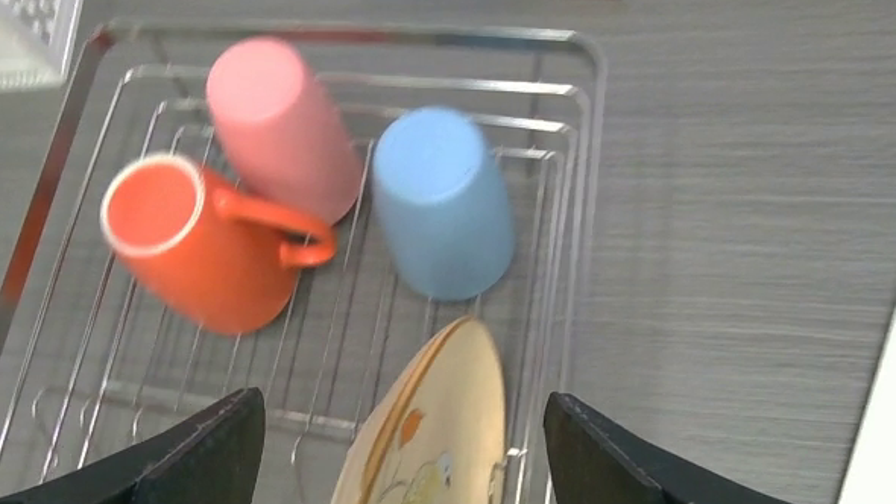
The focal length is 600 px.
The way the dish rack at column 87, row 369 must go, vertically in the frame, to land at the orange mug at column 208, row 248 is up.
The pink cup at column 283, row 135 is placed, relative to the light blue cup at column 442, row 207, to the left in this shot.
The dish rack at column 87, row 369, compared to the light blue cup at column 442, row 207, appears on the left side in the image.
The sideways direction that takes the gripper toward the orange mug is left.
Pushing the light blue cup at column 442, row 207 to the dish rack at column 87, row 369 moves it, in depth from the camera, farther
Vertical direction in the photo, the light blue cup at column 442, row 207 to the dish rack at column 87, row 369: down.
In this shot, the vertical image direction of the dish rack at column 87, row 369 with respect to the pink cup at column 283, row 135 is down.
